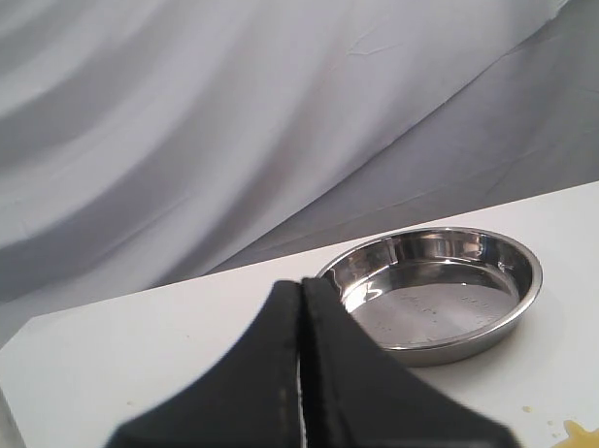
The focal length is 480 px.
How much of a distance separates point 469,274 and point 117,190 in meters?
0.764

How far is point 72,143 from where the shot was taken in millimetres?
948

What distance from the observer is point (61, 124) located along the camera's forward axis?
0.930 m

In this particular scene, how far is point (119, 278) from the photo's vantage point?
3.639 feet

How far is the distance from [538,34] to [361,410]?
3.558 ft

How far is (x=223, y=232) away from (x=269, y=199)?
13.4cm

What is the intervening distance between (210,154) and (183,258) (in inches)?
10.56

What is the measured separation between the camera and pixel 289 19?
2.956ft

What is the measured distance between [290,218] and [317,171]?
13.4 centimetres

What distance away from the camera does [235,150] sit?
3.285 feet

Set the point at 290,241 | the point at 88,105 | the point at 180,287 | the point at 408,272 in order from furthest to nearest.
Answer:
the point at 290,241
the point at 88,105
the point at 180,287
the point at 408,272

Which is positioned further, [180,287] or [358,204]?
[358,204]

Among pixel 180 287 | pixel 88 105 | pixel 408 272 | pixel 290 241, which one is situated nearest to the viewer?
pixel 408 272

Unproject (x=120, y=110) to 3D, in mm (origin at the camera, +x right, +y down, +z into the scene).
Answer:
(-354, -226, 941)

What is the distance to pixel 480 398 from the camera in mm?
363

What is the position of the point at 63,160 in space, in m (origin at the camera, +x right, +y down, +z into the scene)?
(-0.473, -0.128, 0.959)

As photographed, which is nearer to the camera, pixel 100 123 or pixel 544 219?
pixel 544 219

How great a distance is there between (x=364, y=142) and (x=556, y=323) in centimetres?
65.2

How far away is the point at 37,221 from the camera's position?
999 millimetres

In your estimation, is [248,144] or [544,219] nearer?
[544,219]

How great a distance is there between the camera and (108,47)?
0.887 meters

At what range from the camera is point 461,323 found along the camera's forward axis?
43.6 centimetres

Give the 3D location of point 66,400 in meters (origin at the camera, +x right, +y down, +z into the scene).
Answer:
(-0.243, 0.185, 0.510)
